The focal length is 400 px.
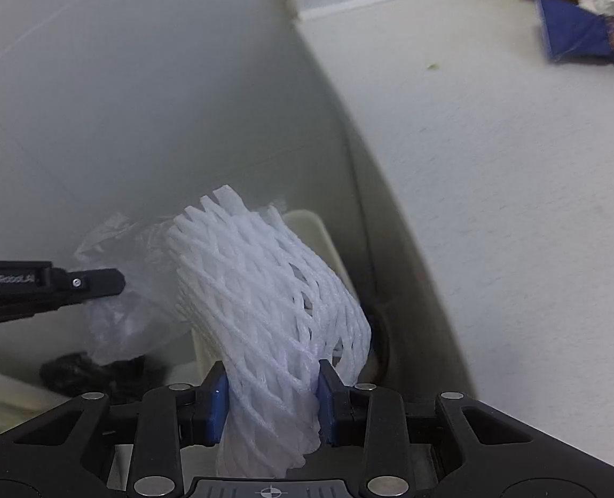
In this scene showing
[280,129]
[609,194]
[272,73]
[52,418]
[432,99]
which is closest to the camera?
[52,418]

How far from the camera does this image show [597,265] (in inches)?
6.68

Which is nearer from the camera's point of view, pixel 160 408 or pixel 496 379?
pixel 160 408

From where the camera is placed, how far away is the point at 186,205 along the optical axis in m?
0.522

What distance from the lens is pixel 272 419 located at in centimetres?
11.4

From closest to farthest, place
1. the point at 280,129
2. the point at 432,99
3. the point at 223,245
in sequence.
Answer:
1. the point at 223,245
2. the point at 432,99
3. the point at 280,129

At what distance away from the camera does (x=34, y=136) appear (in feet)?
1.171

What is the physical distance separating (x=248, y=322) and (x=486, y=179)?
0.160 metres

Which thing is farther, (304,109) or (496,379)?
(304,109)

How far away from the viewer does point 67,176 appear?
419 millimetres

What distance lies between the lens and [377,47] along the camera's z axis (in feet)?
0.939

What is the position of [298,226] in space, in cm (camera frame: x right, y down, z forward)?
(-1.2, -3.3, 58.2)

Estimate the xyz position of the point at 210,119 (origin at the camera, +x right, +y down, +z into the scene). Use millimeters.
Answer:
(-106, -146, 422)

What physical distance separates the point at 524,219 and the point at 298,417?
157mm

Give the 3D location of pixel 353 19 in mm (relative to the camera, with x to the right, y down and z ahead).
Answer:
(45, -205, 315)

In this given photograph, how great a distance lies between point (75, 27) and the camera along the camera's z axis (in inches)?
11.14

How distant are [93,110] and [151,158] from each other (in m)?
0.097

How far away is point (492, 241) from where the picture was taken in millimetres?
191

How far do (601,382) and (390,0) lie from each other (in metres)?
0.349

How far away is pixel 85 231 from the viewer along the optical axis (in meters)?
0.505

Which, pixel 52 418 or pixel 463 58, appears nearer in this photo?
pixel 52 418

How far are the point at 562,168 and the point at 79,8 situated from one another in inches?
15.57

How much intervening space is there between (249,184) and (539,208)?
0.393 meters
